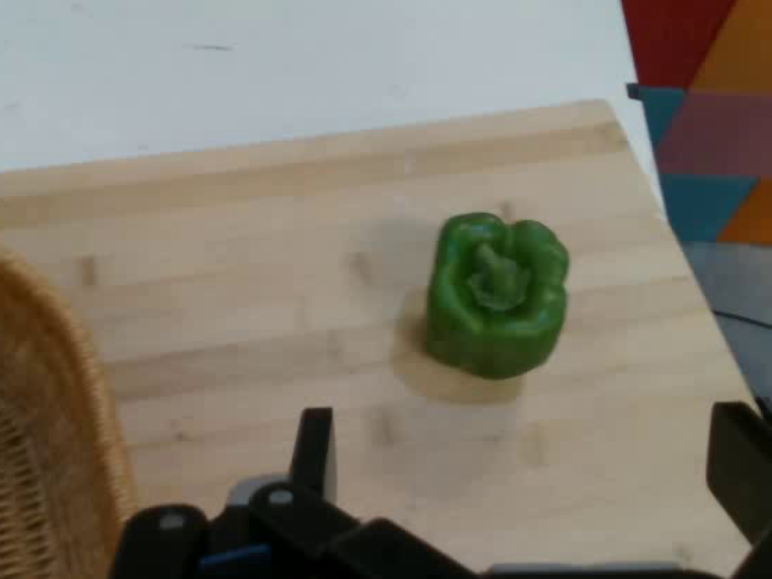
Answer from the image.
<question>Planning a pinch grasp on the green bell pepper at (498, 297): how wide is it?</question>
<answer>About 2.5 inches.</answer>
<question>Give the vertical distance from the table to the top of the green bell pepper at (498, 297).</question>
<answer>About 3.5 inches.</answer>
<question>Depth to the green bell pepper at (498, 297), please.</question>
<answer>About 15.4 inches.</answer>
